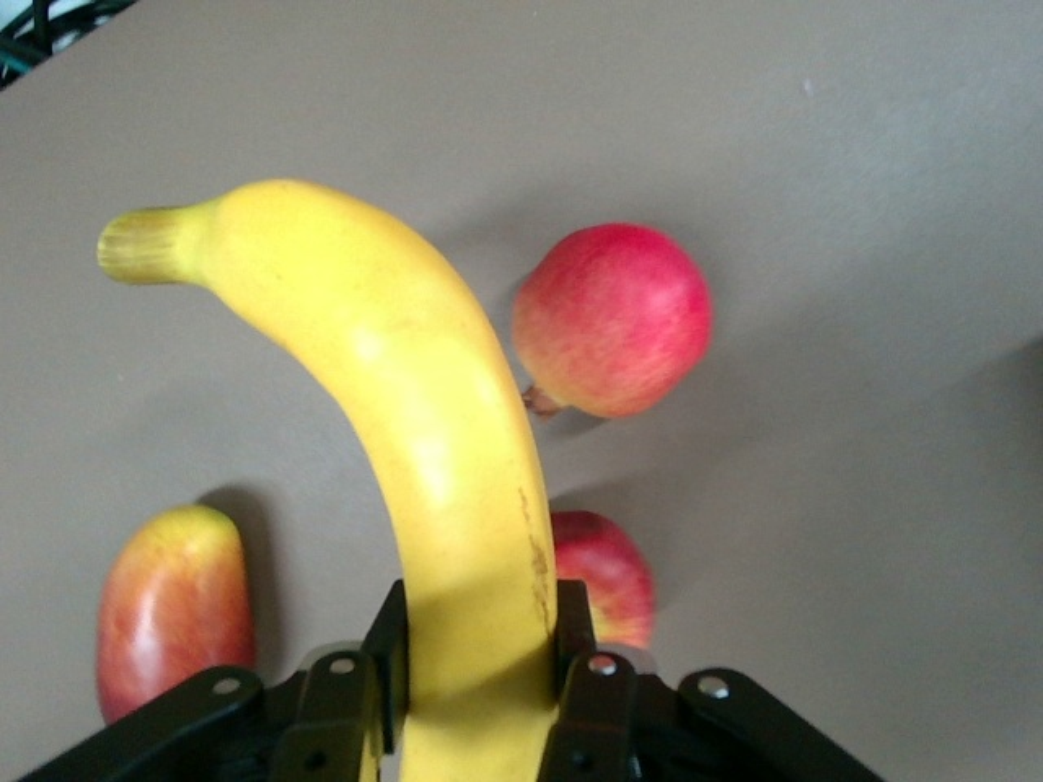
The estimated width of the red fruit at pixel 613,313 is 74mm.
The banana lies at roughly 122mm from the camera.
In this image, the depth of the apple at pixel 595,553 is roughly 242mm.
